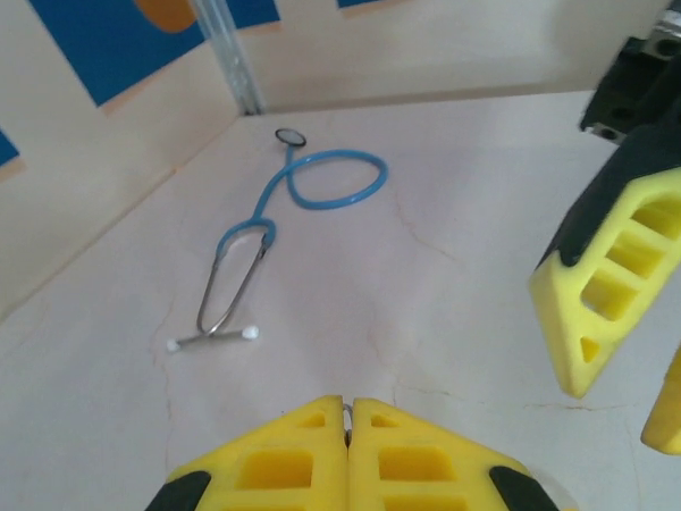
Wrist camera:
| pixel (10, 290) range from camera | 55.1 centimeters |
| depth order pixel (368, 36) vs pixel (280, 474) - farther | pixel (368, 36) |
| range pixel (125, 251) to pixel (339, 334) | 34.3 centimeters |
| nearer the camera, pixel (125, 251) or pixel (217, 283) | pixel (217, 283) |
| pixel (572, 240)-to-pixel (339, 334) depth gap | 24.3 centimeters |
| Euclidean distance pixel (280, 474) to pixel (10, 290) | 62.2 centimeters |
